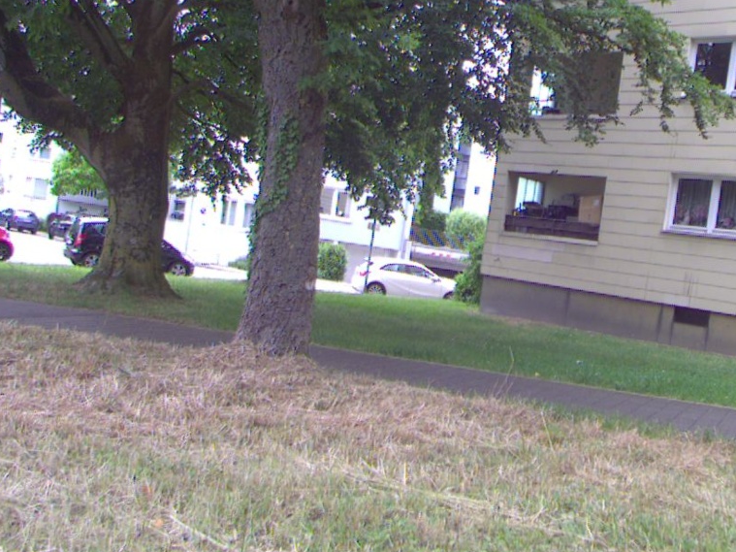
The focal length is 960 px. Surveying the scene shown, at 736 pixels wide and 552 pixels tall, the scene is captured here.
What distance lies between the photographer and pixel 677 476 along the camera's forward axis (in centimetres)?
568

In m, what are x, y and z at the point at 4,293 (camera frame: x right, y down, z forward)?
(-5.41, 0.26, 15.30)

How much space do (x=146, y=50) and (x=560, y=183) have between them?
35.3ft

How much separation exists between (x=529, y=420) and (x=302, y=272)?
224 cm

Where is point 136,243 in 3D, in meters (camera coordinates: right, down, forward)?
(-3.66, -0.48, 16.06)

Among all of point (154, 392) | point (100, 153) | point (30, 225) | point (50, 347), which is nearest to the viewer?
point (154, 392)

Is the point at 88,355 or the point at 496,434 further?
the point at 88,355

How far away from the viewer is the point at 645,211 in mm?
19123

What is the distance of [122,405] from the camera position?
6.25m

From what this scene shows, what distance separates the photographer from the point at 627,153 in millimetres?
19594

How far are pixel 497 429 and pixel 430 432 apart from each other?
0.54 m

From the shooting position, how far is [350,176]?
1859 centimetres

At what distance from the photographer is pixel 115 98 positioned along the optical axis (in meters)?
18.0

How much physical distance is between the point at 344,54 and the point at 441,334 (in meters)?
9.03

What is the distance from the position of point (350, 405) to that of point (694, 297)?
13.0 m

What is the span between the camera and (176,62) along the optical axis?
19.5m

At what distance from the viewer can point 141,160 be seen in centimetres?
1615

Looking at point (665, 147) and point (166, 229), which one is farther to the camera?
point (665, 147)

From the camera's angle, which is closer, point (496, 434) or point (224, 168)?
point (496, 434)

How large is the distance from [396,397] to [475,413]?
633mm

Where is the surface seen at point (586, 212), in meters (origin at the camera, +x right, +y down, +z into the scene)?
(4.80, -1.33, 20.56)

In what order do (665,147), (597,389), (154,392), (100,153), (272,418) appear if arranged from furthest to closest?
(665,147), (100,153), (597,389), (154,392), (272,418)

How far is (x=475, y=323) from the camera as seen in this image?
62.7 ft
